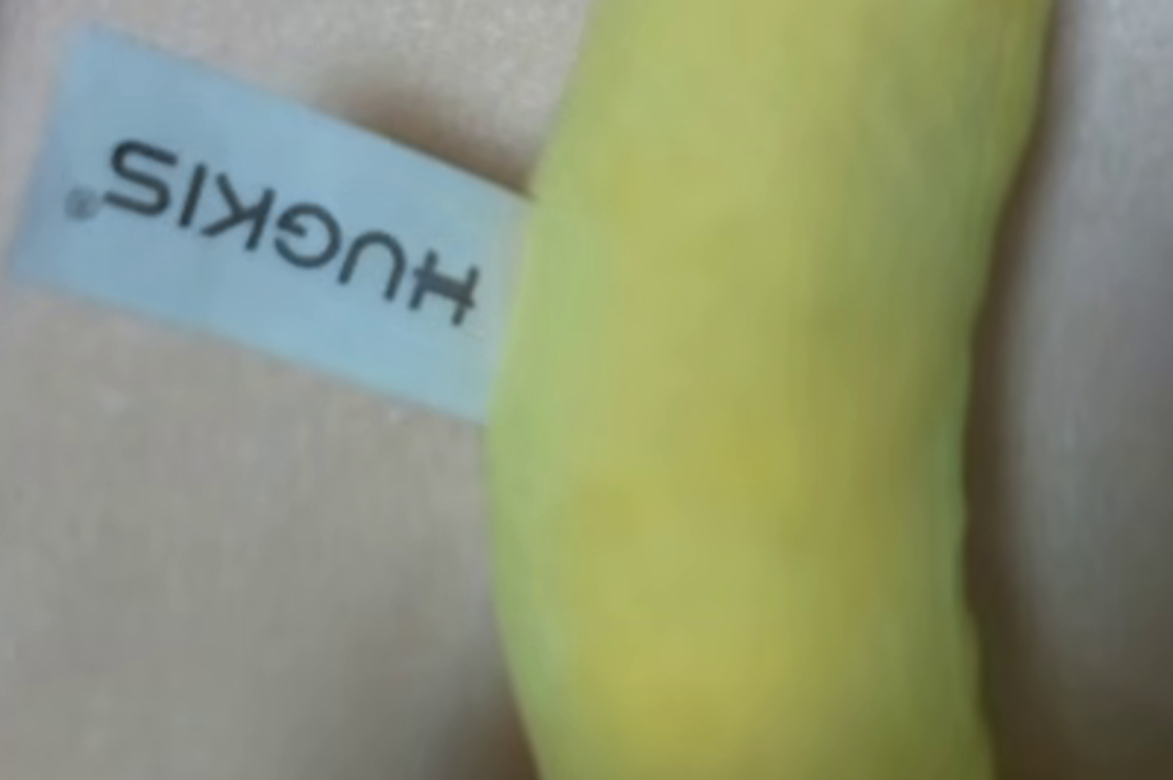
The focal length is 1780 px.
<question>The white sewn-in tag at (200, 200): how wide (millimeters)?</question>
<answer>About 19 millimeters</answer>
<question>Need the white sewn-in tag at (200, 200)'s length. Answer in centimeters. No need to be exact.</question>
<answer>About 4 centimeters</answer>
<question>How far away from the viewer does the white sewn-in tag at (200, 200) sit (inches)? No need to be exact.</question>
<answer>About 6 inches</answer>
